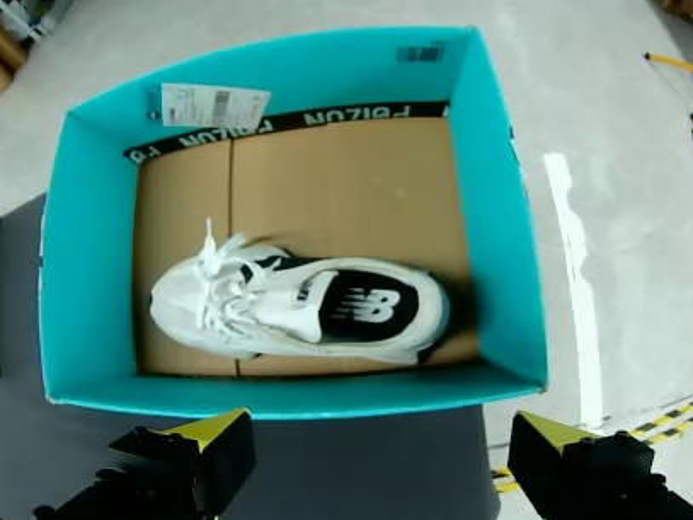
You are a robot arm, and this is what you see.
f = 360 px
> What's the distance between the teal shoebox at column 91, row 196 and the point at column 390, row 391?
About 0.363 m
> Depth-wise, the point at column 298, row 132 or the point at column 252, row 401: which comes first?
The point at column 252, row 401
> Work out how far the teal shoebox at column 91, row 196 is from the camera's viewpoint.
About 0.320 m
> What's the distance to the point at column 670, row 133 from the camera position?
About 1.118 m
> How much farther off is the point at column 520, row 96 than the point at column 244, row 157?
About 0.818 m
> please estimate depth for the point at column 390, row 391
About 0.248 m
